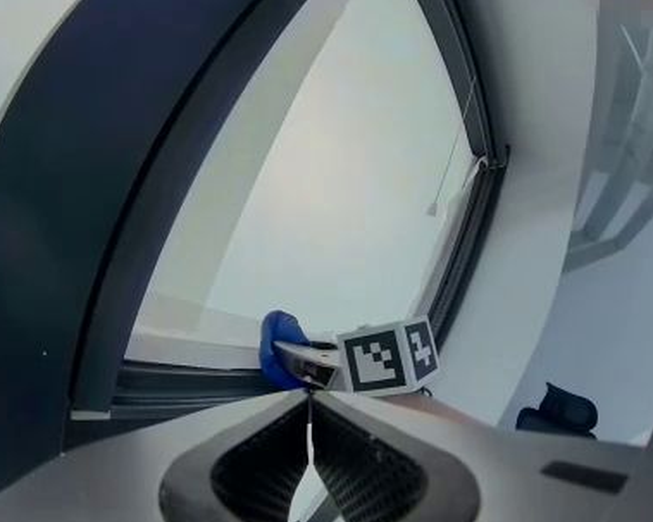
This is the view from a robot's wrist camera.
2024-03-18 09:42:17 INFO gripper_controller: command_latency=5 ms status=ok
<question>Need depth of the point located at [271, 359] from the camera. I need it in millimeters. Number only.</question>
<answer>310</answer>
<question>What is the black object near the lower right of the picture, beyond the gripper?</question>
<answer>The upper part of a chair</answer>
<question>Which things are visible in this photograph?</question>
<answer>The photograph shows a dark-framed window, a pull cord, a blue object, a device bearing black-and-white square markers, a black chair, and gripper jaws.</answer>
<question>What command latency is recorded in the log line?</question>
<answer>The recorded command latency is 5 ms.</answer>
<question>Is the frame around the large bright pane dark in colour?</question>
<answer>Yes, the frame around the bright pane is dark.</answer>
<question>State how much farther from the camera point [510, 391] is than point [219, 326]. I need it in millimeters. Number only.</question>
<answer>312</answer>
